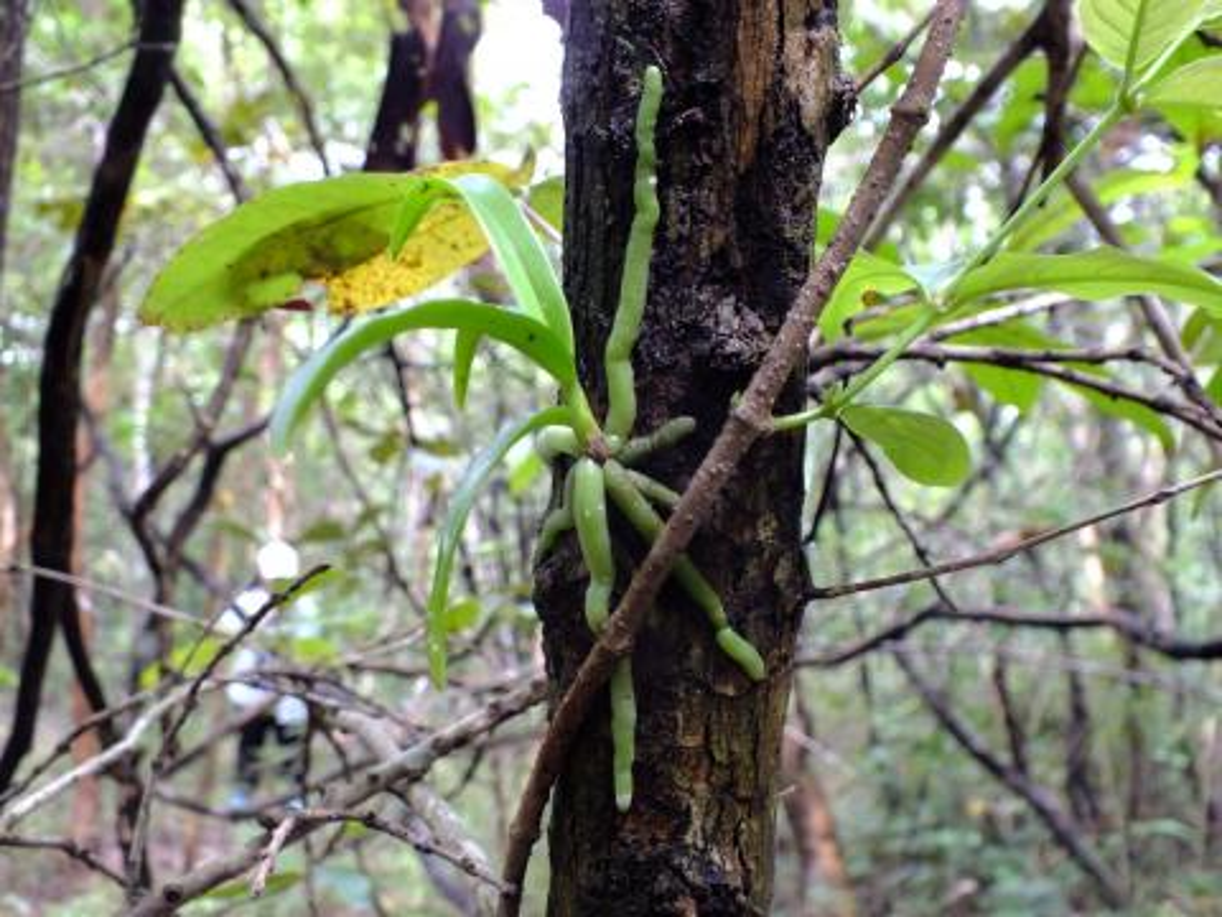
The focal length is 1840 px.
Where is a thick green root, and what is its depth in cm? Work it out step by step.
Location: (683, 571)
Edge pixels: (607, 464), (762, 678)
Size in the image = √((762 - 607)² + (678 - 464)²) = 264 px
True size ≈ 6.5 cm
Distance from the camera = focal length × true size / size in the image = 1840 × 6.5 / 264 = 45.3 cm
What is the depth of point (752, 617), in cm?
46.3
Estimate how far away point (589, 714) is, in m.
0.459
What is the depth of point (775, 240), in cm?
46.8
